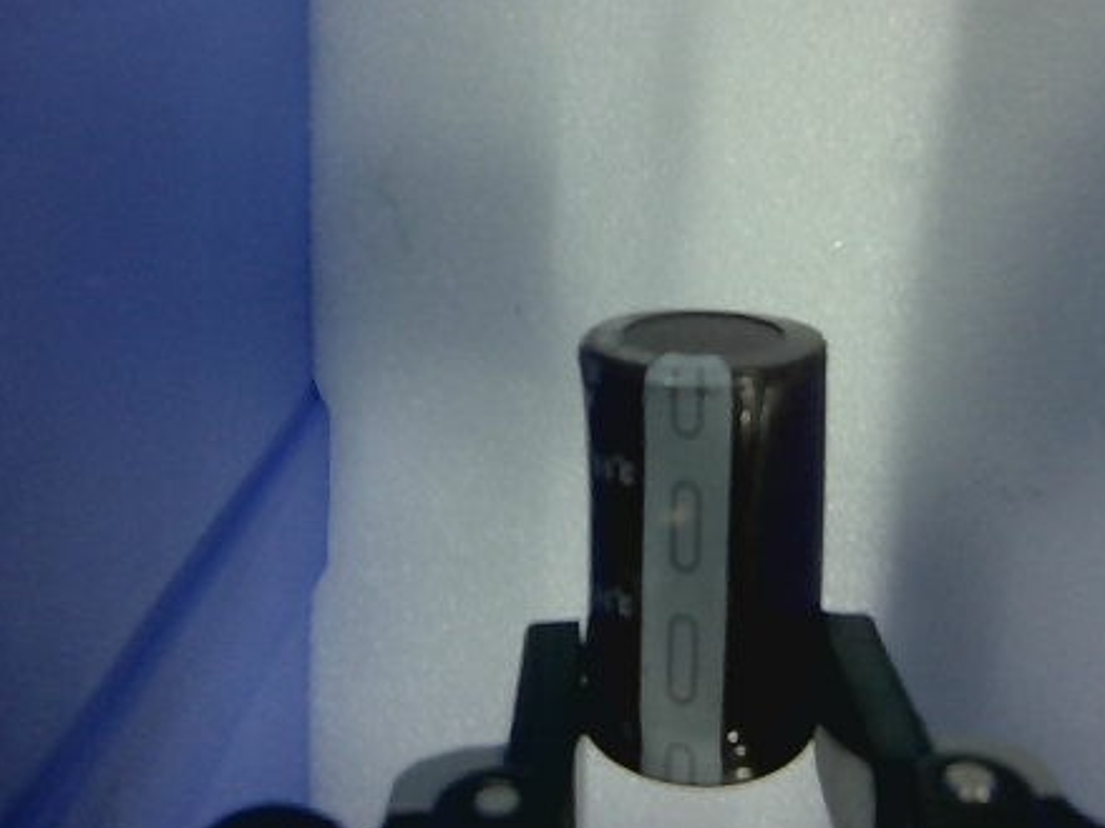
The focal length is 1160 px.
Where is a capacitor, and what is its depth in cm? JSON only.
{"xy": [708, 403], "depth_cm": 13.1}
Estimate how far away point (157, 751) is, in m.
0.151
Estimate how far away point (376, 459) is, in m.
0.232
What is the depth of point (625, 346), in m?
0.138
